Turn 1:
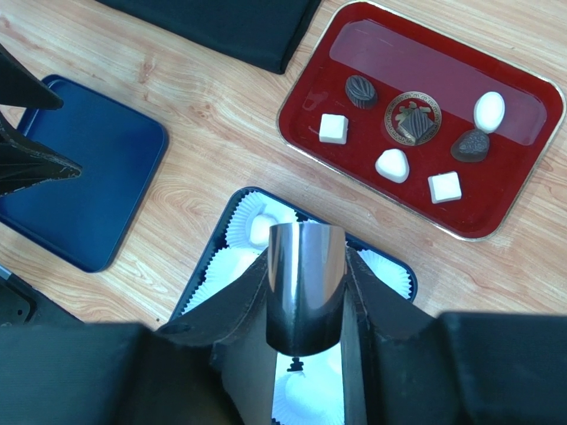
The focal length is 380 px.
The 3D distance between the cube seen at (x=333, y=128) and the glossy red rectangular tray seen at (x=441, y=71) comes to 0.122 meters.
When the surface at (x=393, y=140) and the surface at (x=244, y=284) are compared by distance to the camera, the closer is the surface at (x=244, y=284).
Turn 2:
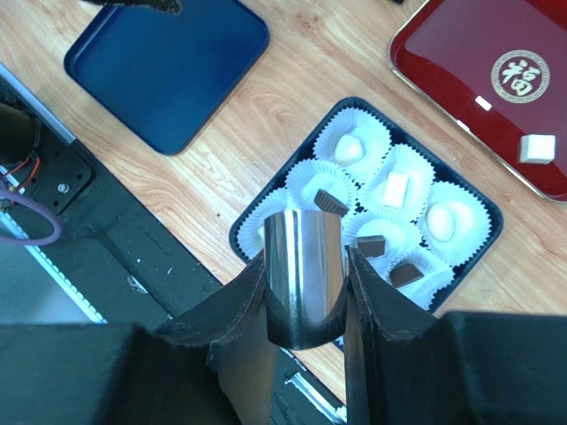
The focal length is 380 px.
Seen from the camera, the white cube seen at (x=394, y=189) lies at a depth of 0.362 meters.
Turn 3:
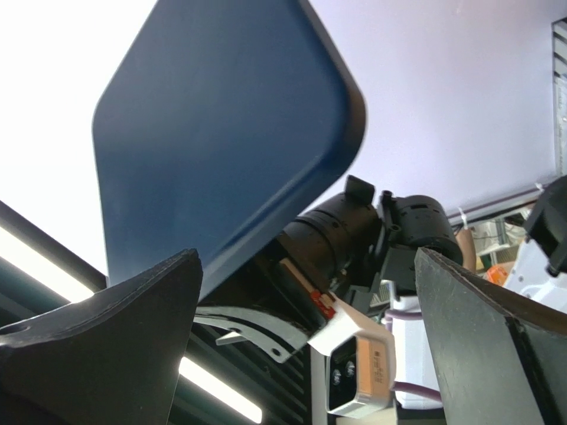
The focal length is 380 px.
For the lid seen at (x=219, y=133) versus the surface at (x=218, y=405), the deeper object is the surface at (x=218, y=405).
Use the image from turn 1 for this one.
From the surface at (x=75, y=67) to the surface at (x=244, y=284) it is 0.480 meters.
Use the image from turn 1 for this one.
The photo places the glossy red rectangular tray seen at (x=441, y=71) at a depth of 0.368 meters.
